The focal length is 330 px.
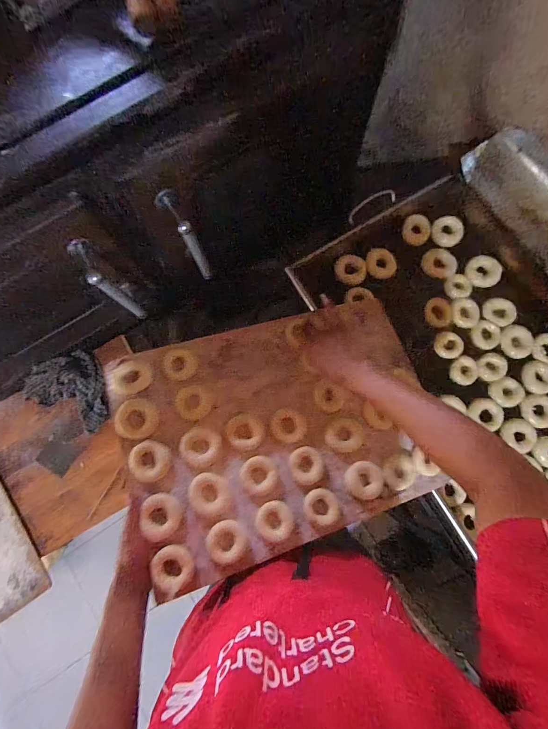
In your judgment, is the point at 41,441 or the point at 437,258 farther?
the point at 41,441

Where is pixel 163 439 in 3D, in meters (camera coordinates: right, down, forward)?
(-0.198, 0.134, 0.581)

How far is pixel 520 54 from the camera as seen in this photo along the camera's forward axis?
2.225ft

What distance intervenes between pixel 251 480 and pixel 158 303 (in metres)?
0.533

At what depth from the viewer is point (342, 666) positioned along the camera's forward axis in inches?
11.65

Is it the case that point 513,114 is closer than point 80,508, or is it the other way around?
point 513,114

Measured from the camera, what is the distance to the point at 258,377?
0.645 metres

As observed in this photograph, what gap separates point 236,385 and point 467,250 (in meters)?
0.676

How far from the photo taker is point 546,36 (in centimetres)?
63.4

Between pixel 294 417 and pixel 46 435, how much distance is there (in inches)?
30.58

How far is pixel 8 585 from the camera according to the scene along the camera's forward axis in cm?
85.2

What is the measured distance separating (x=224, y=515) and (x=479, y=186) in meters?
0.912

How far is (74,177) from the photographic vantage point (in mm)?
598

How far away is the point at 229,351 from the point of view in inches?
25.57

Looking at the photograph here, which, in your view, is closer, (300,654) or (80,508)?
(300,654)

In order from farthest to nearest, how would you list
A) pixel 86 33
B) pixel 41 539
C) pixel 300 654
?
1. pixel 41 539
2. pixel 86 33
3. pixel 300 654

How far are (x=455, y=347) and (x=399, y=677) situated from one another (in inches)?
26.50

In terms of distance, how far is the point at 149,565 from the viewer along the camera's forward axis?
0.517 meters

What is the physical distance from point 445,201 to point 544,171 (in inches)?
7.34

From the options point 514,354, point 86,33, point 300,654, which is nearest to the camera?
point 300,654

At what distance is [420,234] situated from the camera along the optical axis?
836mm

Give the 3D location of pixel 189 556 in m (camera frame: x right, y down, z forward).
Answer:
(-0.141, 0.320, 0.537)

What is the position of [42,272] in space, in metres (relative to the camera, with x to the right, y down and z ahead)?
(-0.528, -0.210, 0.744)
